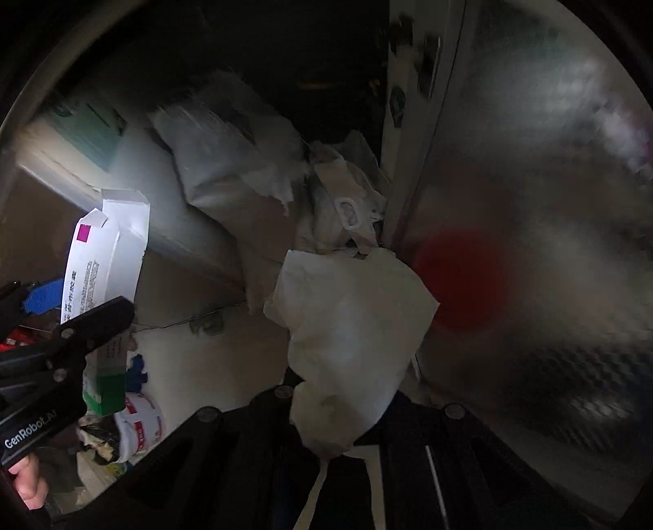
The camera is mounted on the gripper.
Input: Which object has the greater depth, the shiny metal panel at column 530, row 204 or the crumpled cream rubber glove at column 350, row 325?
Output: The shiny metal panel
Input: the depth at point column 455, row 125? [centimetres] Round it.
Output: 15 centimeters
Input: Tell me how far it is between the crumpled cream rubber glove at column 350, row 325 and the shiny metal panel at column 530, row 204. [centimetres] Round it.
Output: 13 centimeters
Input: Give me the range from the camera to point column 174, row 206. [centimetres] Round it.
Output: 34 centimeters
Input: Does point column 141, row 186 appear deeper in the image than point column 522, row 149?
Output: Yep
Input: which is deeper point column 453, row 413 or point column 217, row 274
Output: Point column 217, row 274
Input: Depth estimate for point column 330, row 303, please. [centimetres] Round it.
Output: 8 centimeters
Input: Next, the distance between point column 455, row 125 and point column 330, row 303. [centimetres] Round it.
Output: 17 centimeters
